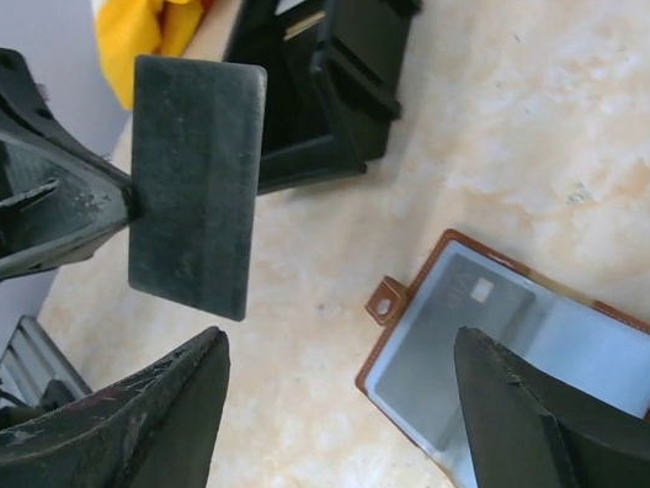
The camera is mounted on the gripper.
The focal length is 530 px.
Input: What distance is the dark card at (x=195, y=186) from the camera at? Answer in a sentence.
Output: The dark card at (x=195, y=186) lies at roughly 18.3 centimetres from the camera.
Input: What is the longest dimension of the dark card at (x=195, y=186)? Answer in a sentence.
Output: The overall length of the dark card at (x=195, y=186) works out to 8.4 centimetres.
